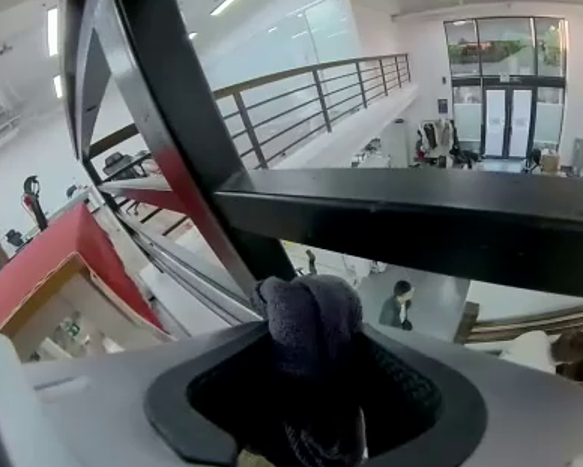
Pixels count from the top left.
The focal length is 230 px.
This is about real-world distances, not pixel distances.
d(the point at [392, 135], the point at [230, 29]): 5.55 metres.
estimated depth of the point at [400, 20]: 4.19 metres.
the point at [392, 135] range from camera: 6.38 metres.
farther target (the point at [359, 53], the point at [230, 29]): The point at [230, 29].
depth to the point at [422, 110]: 5.52 metres.
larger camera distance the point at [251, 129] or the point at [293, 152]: The point at [293, 152].
